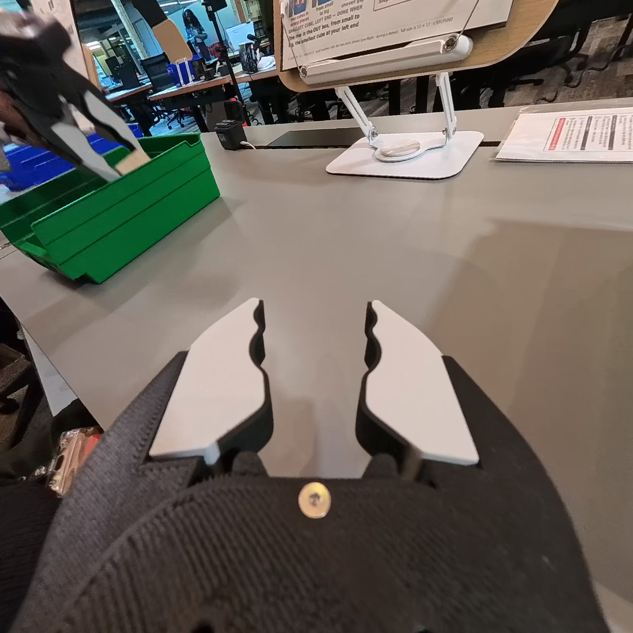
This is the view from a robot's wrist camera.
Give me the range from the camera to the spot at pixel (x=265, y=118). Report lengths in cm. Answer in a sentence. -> From the viewpoint of this photo, the spot at pixel (x=265, y=118) is 233.4 centimeters away.
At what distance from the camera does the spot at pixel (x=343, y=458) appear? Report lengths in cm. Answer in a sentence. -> Seen from the camera, the spot at pixel (x=343, y=458) lies at a depth of 17.3 centimeters.
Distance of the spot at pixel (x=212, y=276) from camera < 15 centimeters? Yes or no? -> No
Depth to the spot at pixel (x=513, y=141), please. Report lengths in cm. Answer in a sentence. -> Measured from the camera, the spot at pixel (x=513, y=141) is 39.8 centimeters away.
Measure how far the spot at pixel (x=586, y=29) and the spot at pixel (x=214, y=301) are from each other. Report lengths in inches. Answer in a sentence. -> The estimated distance from the spot at pixel (x=214, y=301) to the spot at pixel (x=586, y=29) is 92.0 inches.
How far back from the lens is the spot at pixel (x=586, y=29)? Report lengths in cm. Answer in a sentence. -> The spot at pixel (x=586, y=29) appears at a camera distance of 136.0 centimeters.
